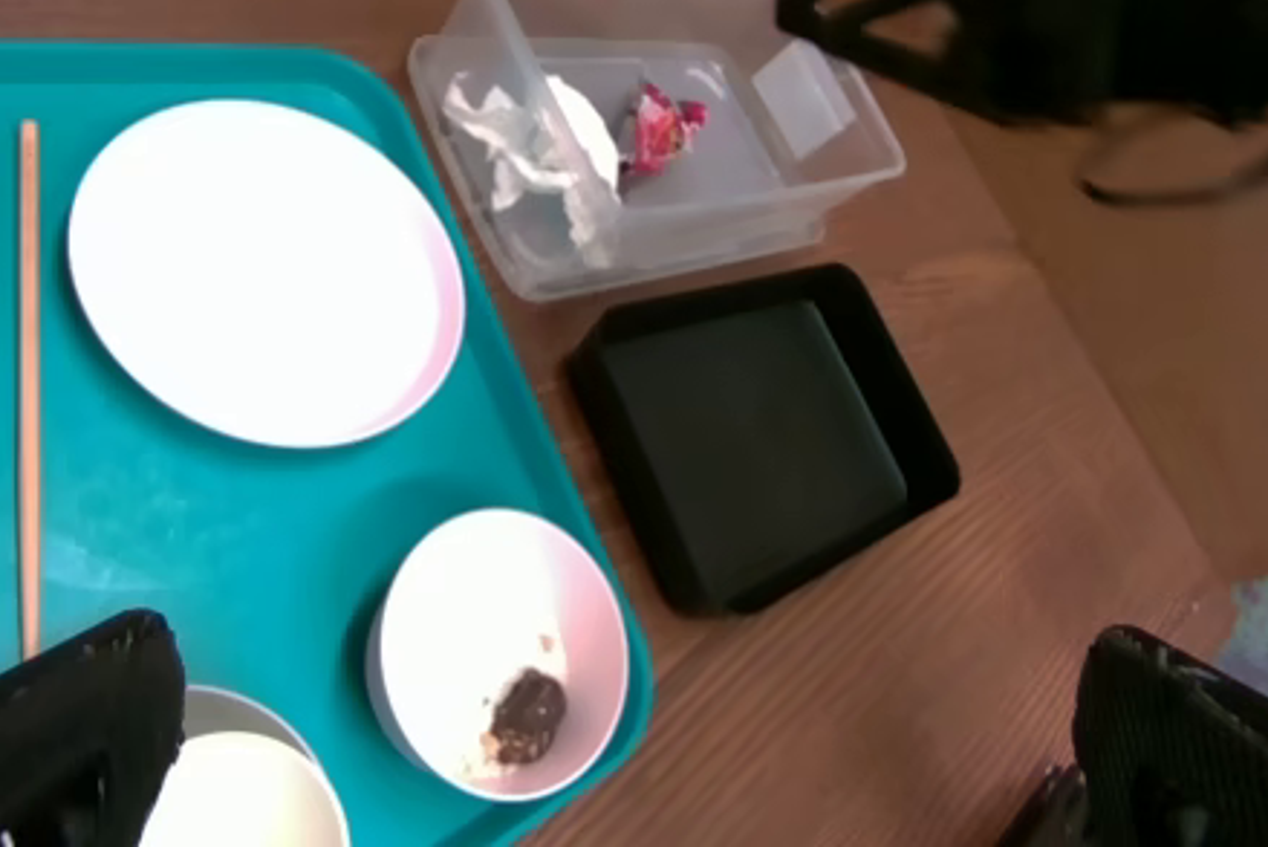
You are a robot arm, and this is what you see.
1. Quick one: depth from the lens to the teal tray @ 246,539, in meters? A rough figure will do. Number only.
0.40
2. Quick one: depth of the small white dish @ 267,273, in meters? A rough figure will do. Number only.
0.46
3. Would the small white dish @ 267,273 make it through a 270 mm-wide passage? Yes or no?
yes
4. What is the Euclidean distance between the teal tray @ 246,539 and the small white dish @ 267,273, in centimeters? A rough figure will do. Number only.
13
